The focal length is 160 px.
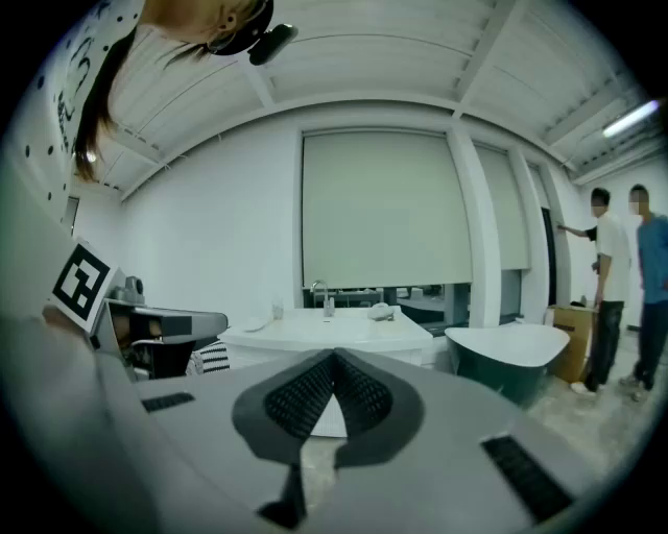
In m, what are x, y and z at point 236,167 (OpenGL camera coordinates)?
(-0.949, 0.953, -1.207)

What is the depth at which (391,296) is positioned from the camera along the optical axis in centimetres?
129.4

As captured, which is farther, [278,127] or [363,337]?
[278,127]

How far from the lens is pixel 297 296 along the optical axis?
1.22 meters

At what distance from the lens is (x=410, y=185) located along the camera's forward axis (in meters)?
1.26

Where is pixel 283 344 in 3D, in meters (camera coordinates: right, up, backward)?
(-0.226, -0.336, -0.619)

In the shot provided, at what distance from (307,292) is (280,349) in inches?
32.75

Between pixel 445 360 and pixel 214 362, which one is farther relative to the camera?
pixel 445 360

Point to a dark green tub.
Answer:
(513, 356)

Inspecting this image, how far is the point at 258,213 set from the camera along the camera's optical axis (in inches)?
46.16

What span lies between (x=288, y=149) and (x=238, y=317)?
1521mm

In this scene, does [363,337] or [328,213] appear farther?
[328,213]

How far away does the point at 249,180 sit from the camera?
1189 millimetres

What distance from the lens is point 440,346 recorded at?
3.664 feet

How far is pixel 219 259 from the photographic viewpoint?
1.19m

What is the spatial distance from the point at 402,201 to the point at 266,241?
1189 millimetres

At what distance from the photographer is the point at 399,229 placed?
126.5 centimetres

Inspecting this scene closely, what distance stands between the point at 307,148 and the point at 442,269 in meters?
1.72
